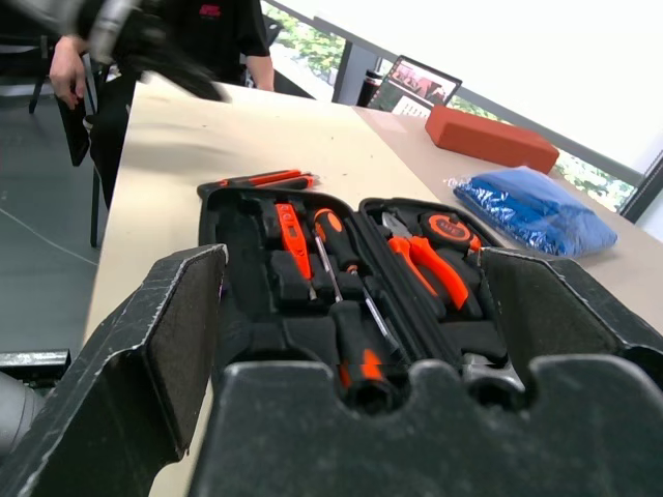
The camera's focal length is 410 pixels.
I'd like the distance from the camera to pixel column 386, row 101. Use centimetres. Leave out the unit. 125.9
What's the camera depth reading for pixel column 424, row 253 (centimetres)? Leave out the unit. 36.3
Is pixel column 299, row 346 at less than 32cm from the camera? Yes
